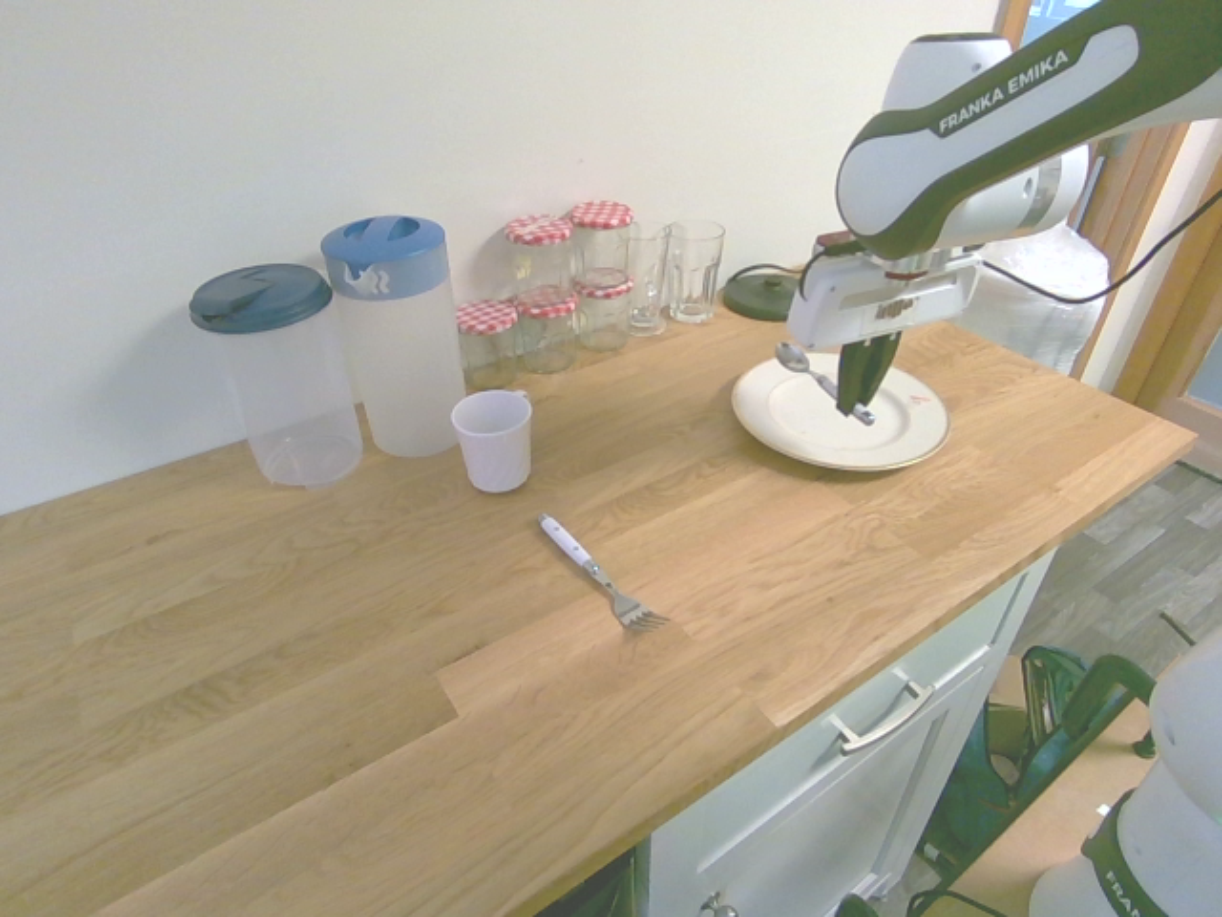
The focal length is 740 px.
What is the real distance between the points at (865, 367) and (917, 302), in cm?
7.7
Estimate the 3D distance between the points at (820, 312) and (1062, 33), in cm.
28.9
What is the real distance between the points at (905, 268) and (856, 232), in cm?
13.5
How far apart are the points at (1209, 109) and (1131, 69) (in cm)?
4.4
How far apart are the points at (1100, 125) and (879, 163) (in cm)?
13.7
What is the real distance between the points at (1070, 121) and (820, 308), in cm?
27.3
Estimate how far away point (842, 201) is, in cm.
53.4
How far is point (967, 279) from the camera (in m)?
0.710
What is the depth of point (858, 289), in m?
0.662
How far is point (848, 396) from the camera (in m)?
0.766
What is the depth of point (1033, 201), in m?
0.515
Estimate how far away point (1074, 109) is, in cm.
39.0
